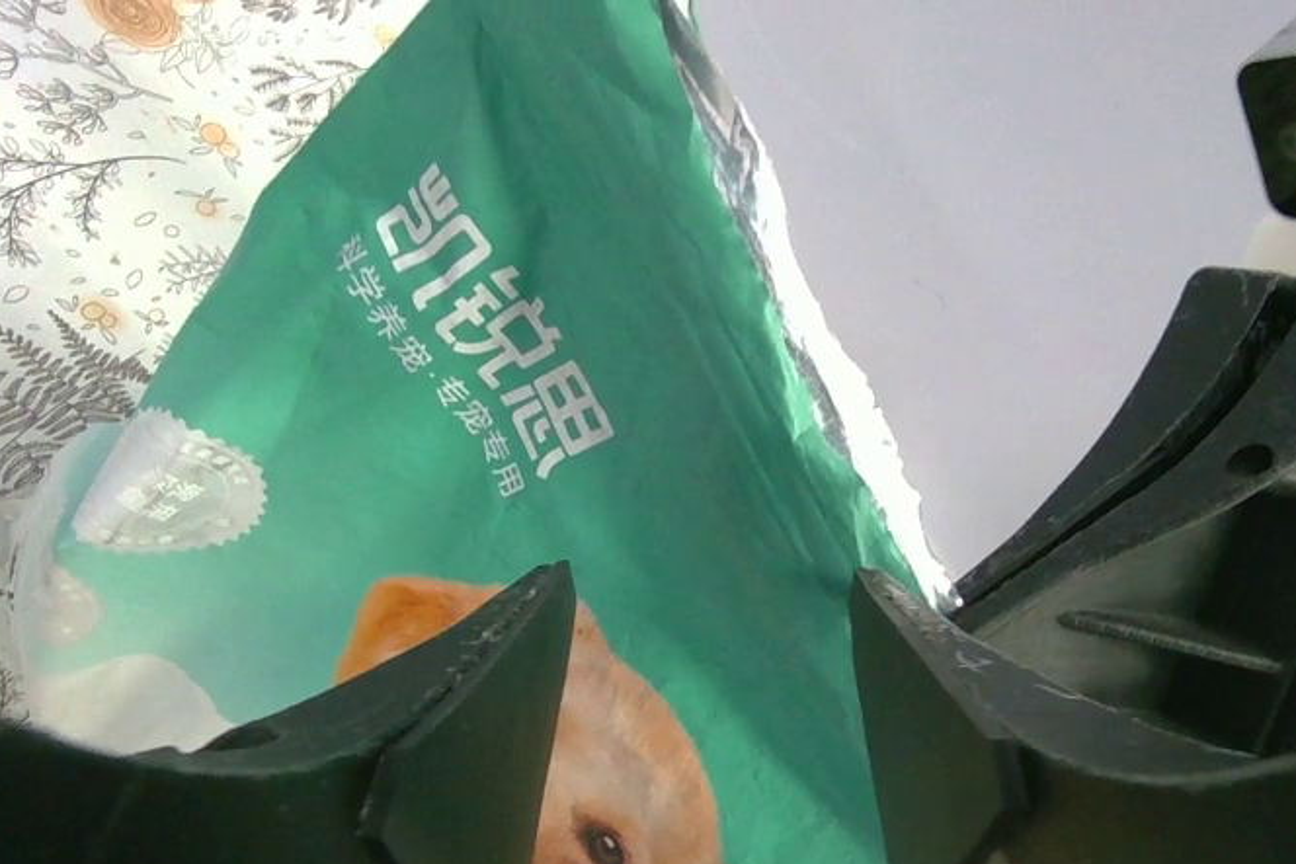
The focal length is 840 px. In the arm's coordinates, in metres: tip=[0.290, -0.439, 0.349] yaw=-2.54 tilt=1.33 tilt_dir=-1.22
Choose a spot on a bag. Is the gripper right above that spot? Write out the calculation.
Bag: at (506, 371)
Where the gripper would land: (610, 604)
Offset right in the picture ≈ -0.027 m
Offset up in the picture ≈ 0.042 m
Picture right, in the arm's axes = (cos(yaw), sin(yaw)) = (cos(-2.54), sin(-2.54)) = (-0.824, -0.566)
Picture up, in the arm's axes = (-sin(yaw), cos(yaw)) = (0.566, -0.824)
Move = offset right * picture right + offset up * picture up = -0.027 * (-0.824, -0.566) + 0.042 * (0.566, -0.824) = (0.046, -0.019) m
Target = tip + move = (0.290, -0.439) + (0.046, -0.019) = (0.336, -0.458) m
Length of the move = sqrt(0.046^2 + (-0.019)^2) = 0.050 m
Lined up (within 0.02 m)? 0.050 >= 0.02, so no
